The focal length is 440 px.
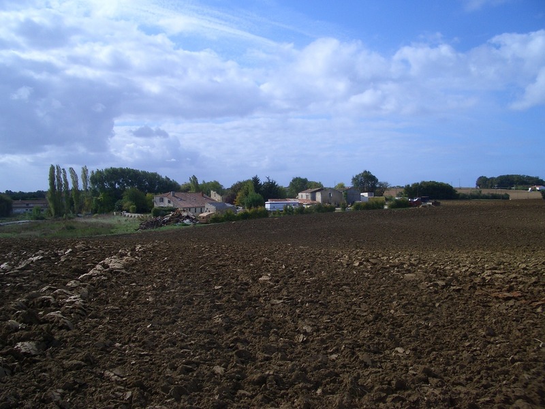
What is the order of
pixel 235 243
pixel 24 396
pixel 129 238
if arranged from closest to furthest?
pixel 24 396 → pixel 235 243 → pixel 129 238

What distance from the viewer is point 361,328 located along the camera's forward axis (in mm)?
7605

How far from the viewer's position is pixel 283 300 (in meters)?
9.16

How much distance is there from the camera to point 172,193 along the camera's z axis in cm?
7738

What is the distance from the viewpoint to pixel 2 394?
5082 millimetres

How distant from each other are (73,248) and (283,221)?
2512cm

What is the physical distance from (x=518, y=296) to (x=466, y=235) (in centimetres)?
1485

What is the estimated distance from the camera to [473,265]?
12.0 meters

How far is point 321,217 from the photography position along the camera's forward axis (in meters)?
42.4

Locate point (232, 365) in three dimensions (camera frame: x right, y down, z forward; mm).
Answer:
(-558, 2255, 6152)

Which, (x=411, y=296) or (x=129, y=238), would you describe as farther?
(x=129, y=238)

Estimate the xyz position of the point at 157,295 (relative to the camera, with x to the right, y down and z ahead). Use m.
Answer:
(-2.40, 1.90, 9.18)

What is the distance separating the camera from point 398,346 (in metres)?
6.88

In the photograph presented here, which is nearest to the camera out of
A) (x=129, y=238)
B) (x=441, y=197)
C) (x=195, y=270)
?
(x=195, y=270)

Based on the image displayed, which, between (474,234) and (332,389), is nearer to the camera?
(332,389)

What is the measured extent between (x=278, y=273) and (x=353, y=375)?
5937 millimetres

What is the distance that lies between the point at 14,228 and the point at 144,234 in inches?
740

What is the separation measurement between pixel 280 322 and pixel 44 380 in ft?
12.8

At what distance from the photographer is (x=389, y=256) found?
48.1ft

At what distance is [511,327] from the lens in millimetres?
7328

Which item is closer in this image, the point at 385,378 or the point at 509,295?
the point at 385,378

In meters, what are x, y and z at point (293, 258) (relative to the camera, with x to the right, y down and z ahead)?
(0.69, 1.79, 14.70)

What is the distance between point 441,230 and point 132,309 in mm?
22317
